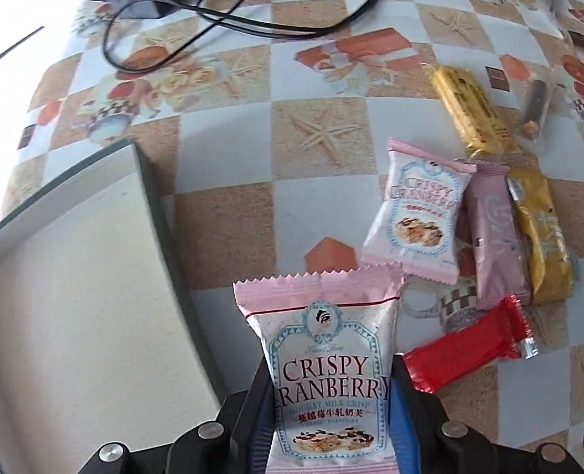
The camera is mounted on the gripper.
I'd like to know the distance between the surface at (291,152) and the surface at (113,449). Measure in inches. 7.9 inches
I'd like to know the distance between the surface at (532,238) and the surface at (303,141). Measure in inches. 6.8 inches
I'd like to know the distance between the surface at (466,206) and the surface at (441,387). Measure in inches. 4.7 inches
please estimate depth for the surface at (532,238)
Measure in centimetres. 19.0 centimetres
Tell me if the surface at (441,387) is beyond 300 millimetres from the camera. no
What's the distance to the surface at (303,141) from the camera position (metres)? 0.229 metres
